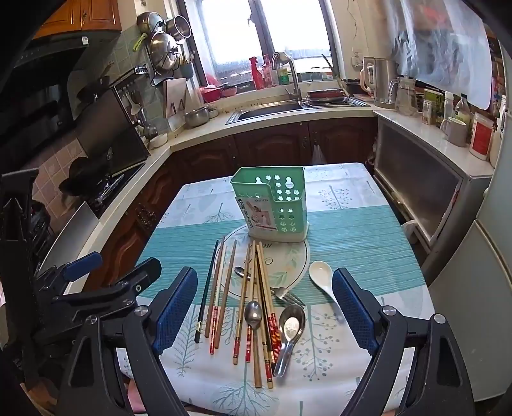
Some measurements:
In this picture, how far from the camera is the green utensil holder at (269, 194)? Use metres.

around 0.347 m

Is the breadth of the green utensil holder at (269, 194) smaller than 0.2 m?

yes

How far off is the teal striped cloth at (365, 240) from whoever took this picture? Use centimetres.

around 37.9 cm

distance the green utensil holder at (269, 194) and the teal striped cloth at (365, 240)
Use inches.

around 8.9 in

